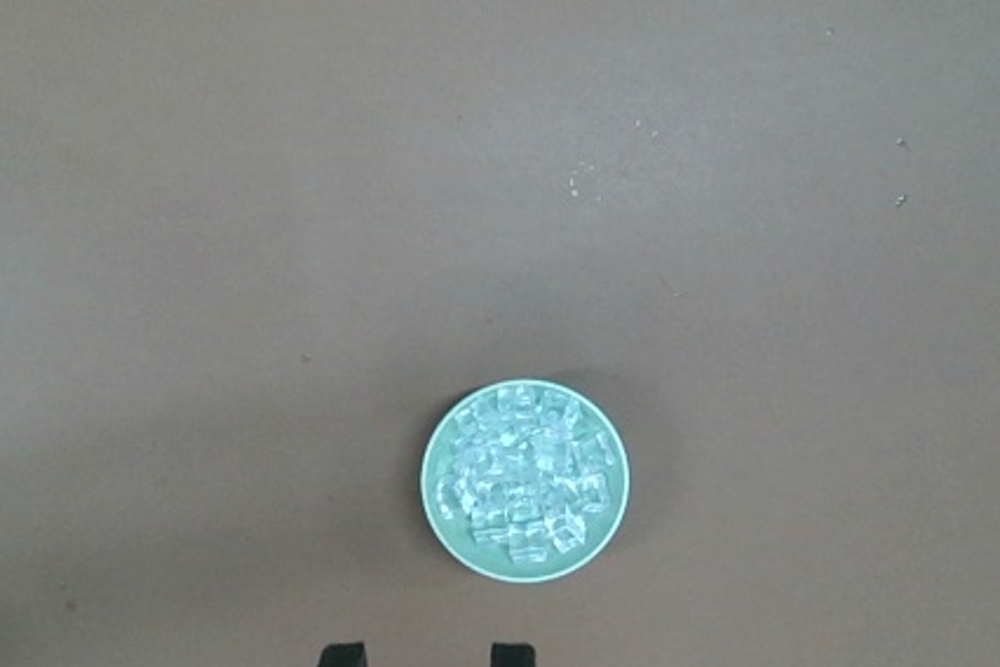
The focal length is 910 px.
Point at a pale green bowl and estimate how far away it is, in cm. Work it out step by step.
Pixel: (524, 477)
Edges: (421, 482), (630, 482)
Apparent size = 630 - 421 = 209 px
Actual size ≈ 13.6 cm
Depth = focal length · actual size / apparent size = 910 · 13.6 / 209 = 59.2 cm
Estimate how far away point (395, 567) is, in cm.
64.7
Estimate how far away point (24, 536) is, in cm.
64.5
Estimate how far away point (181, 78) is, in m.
0.606
